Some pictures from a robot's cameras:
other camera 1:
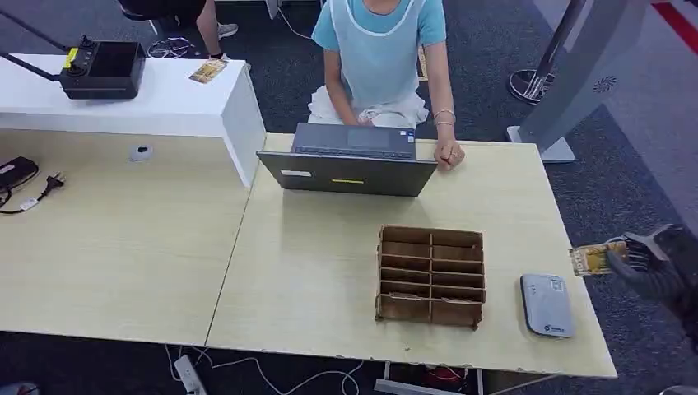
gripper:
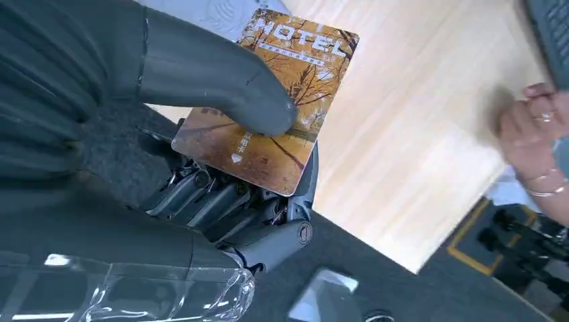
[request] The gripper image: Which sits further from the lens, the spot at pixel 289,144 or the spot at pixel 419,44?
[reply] The spot at pixel 419,44
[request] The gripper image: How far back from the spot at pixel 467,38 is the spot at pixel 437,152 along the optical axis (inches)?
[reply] Approx. 2.3 inches
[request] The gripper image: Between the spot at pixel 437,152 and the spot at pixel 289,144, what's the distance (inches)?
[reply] Approx. 14.4 inches
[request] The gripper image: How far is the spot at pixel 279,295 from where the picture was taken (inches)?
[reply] Approx. 59.7 inches
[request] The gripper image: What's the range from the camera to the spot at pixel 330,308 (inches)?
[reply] Approx. 56.5 inches
